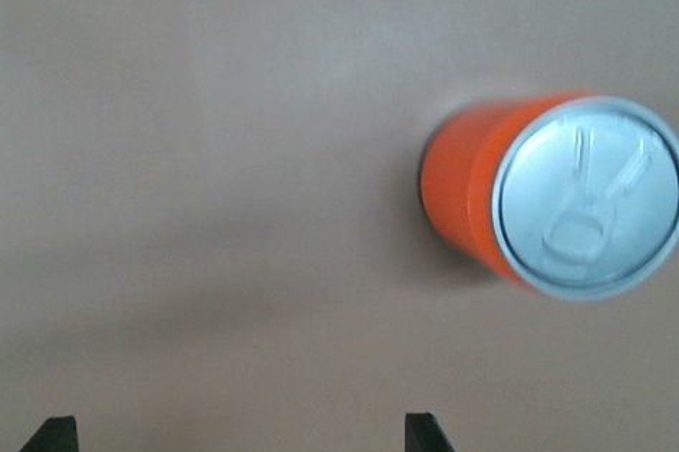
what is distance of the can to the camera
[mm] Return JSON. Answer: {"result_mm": 450}
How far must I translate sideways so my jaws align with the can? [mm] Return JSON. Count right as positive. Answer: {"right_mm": 243}
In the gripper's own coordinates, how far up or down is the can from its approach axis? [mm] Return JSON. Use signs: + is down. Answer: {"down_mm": -51}
